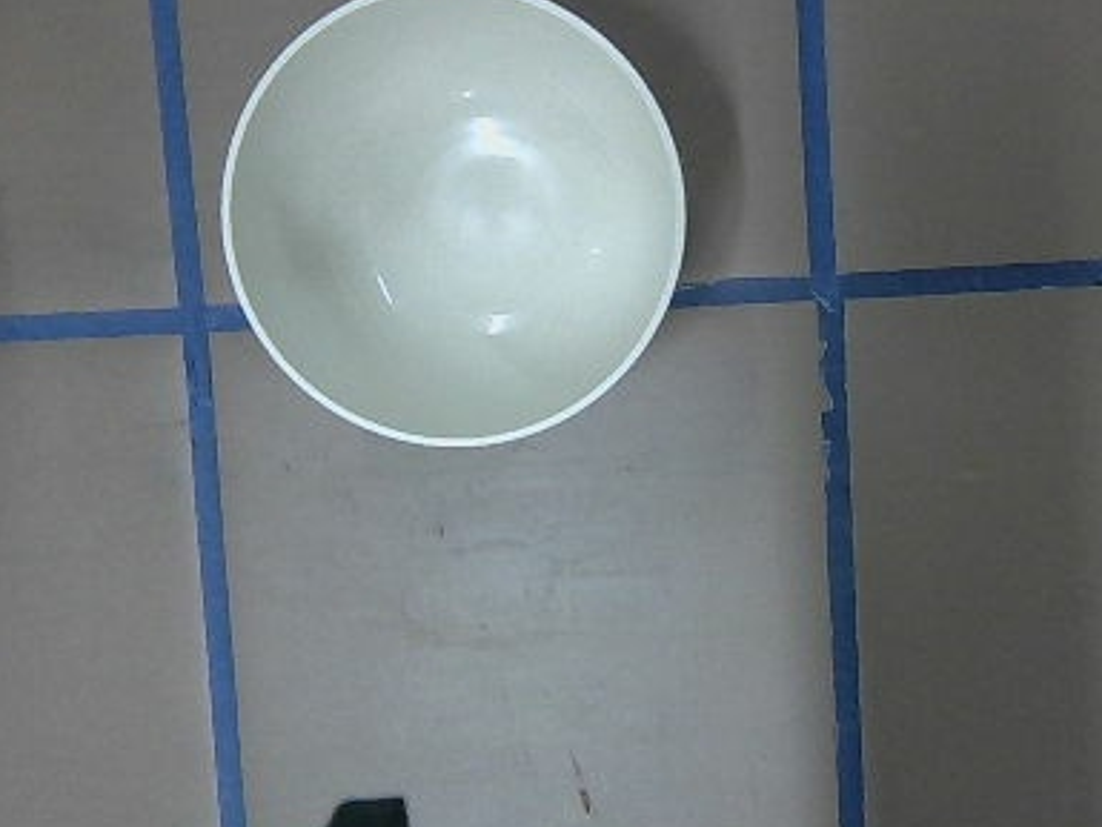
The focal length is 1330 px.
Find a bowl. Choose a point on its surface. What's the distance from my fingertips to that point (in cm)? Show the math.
Where the fingertips would meet: at (809, 819), depth ≈ 16.0 cm
Bowl: at (453, 193), depth ≈ 49.1 cm
Forward = object depth - fingertip depth = 49.1 - 16.0 = 33.1 cm
Right of the fingertips ≈ -10.6 cm
Down from the fingertips ≈ -11.3 cm
Total distance = √(forward² + right² + down²) = √(33.1² + (-10.6)² + (-11.3)²) = 36.5 cm
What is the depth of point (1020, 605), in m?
0.50
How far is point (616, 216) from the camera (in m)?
0.48
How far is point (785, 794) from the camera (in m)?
0.51
